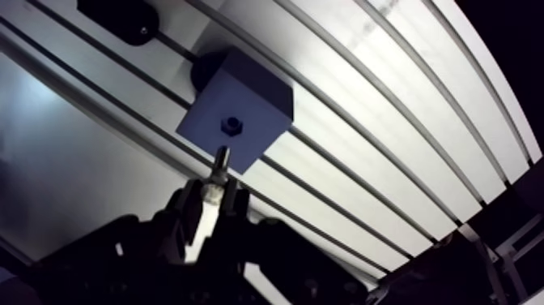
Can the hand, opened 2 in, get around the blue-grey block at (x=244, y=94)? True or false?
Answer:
false
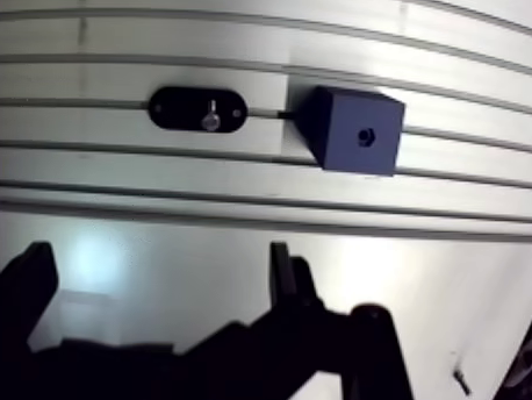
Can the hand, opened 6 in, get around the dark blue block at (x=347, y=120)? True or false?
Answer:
true
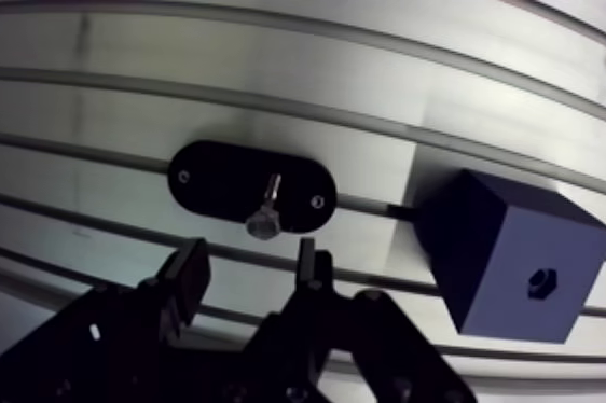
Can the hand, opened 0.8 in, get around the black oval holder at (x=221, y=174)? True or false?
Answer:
false
